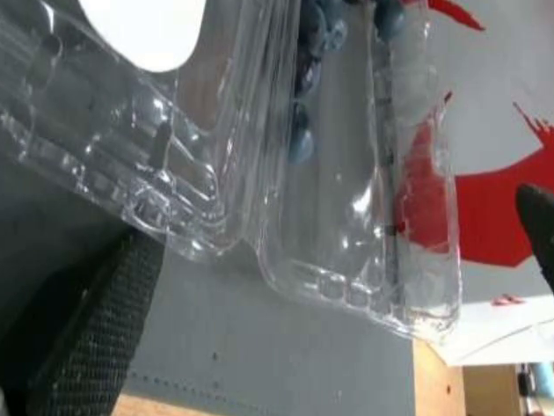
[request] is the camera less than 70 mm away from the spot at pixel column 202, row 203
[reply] No
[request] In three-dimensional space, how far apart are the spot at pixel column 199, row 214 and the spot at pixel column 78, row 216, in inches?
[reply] Around 1.6 in
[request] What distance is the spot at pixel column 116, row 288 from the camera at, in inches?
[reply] Around 3.8 in
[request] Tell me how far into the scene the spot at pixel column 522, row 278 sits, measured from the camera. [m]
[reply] Around 0.278 m
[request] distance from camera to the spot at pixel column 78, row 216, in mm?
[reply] Around 104 mm
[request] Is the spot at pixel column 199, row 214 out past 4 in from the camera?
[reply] Yes
